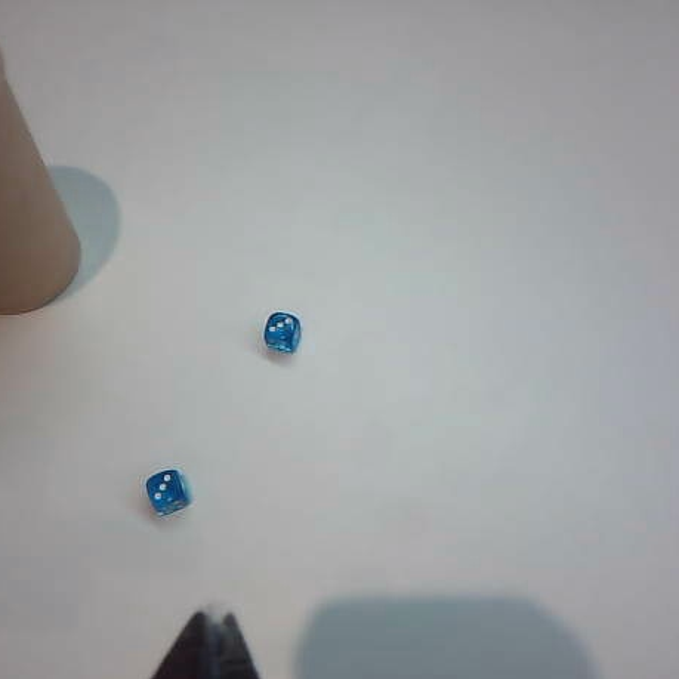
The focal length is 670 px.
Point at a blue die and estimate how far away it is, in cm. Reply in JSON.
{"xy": [167, 487], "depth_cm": 23.2}
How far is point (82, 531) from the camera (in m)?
0.242
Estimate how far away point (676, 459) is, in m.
0.227
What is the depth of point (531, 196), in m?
0.283
